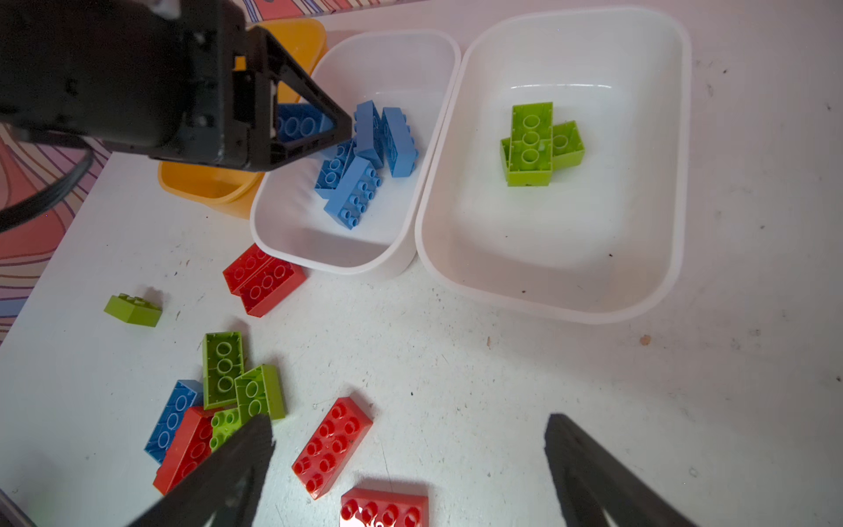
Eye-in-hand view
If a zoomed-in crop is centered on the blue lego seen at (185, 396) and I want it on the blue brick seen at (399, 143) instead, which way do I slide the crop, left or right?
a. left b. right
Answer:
b
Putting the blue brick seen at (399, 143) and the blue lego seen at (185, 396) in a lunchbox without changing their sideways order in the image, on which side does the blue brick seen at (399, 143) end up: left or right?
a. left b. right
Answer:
b
